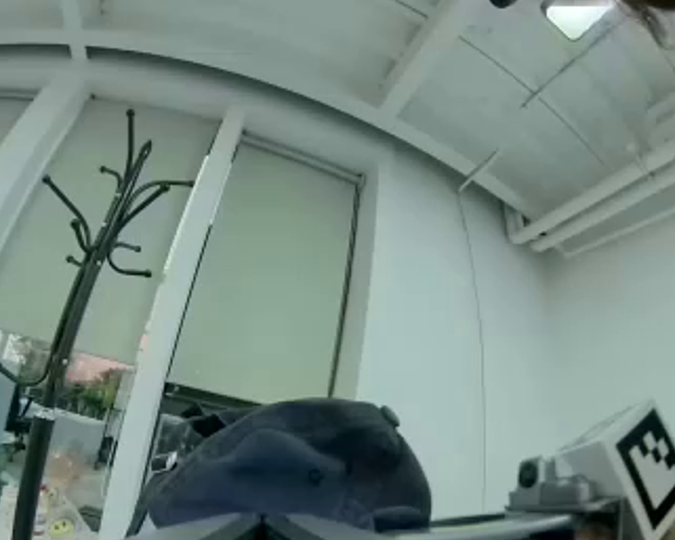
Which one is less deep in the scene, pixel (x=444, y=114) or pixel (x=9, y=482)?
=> pixel (x=9, y=482)
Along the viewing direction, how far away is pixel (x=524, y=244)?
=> approximately 2.38 meters
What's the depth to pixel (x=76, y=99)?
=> approximately 1.36 meters
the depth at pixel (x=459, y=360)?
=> approximately 1.60 meters
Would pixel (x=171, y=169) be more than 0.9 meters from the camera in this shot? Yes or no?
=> yes
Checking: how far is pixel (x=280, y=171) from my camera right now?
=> approximately 1.83 meters
